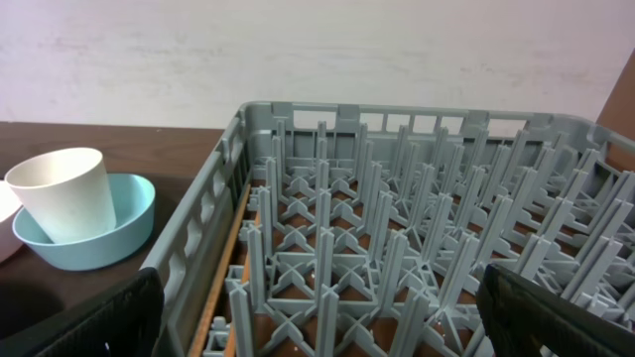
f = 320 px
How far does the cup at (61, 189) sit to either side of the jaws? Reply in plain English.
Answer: Centering the tool tip on the cup at (61, 189) calls for a sideways translation of 0.217 metres left.
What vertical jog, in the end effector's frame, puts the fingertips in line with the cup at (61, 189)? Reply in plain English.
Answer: The gripper's vertical error to the cup at (61, 189), expressed in its own frame, is 0.052 metres down.
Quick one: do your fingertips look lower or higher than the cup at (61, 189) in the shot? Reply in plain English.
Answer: The fingertips are lower in the shot.
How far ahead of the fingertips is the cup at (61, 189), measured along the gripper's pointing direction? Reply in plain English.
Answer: The approach depth from the fingertips to the cup at (61, 189) is about 0.169 metres.
